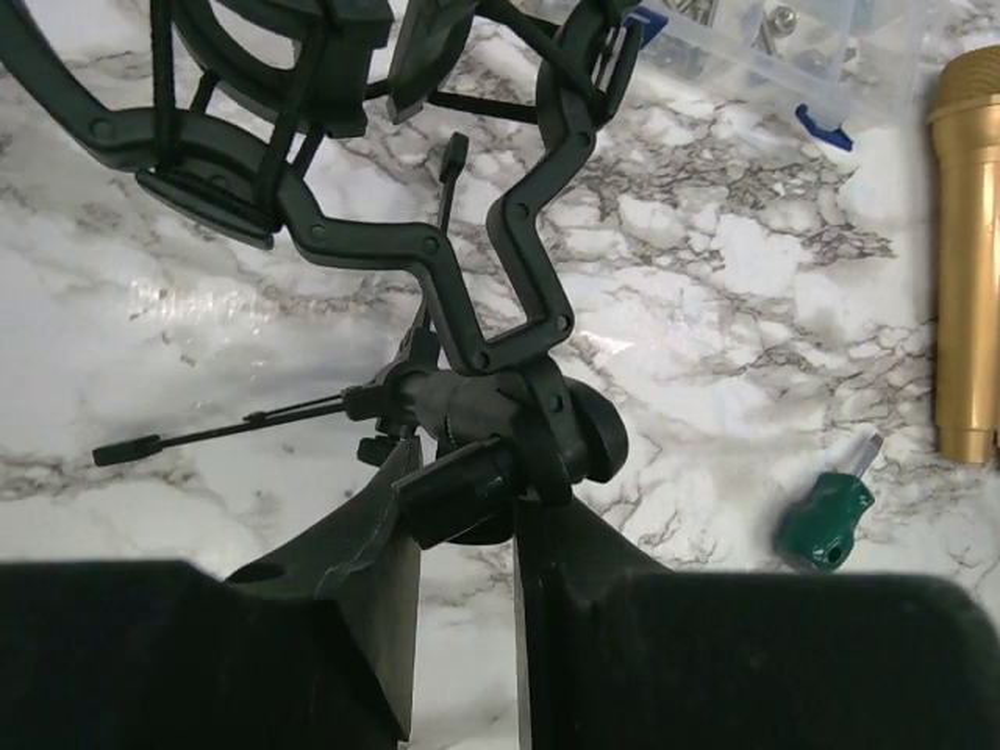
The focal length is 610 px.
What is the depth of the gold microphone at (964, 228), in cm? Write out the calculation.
Actual size ≈ 23.1 cm
Opposite edges: (964, 55), (964, 461)
Size in pixels = 461 - 55 = 406 px
Distance = focal length × actual size / size in pixels = 610 × 23.1 / 406 = 34.7 cm
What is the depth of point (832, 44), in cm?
33.0
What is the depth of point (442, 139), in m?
0.277
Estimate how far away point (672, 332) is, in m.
0.318
